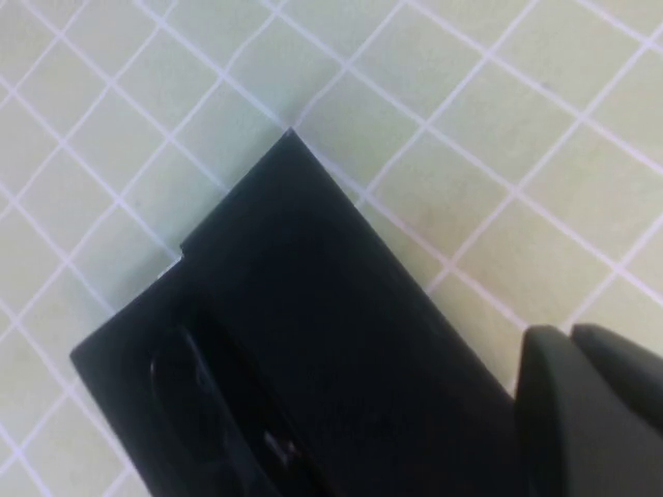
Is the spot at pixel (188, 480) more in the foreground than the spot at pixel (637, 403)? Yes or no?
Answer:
no
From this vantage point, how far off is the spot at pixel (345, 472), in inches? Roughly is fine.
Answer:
9 inches
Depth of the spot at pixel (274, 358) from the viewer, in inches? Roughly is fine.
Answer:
10 inches
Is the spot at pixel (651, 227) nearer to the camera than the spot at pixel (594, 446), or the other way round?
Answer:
the spot at pixel (594, 446)
